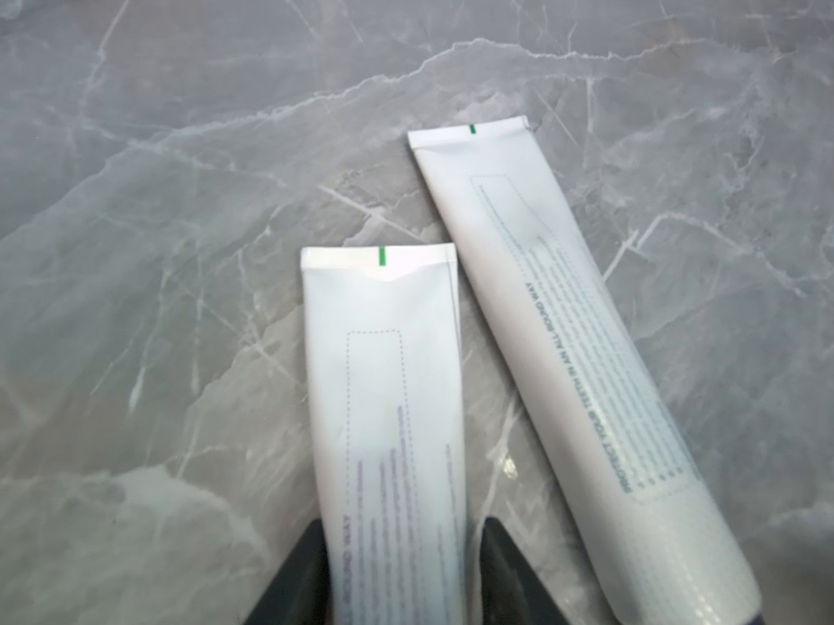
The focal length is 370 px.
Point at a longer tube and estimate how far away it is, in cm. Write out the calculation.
Pixel: (578, 358)
Edges: (535, 429), (648, 373)
Apparent size = sqrt((648 - 535)^2 + (429 - 373)^2) = 126 px
True size ≈ 3.9 cm
Depth = focal length * true size / apparent size = 370 * 3.9 / 126 = 11.5 cm
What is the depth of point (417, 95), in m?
0.146
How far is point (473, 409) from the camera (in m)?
0.112
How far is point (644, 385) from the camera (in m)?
0.111
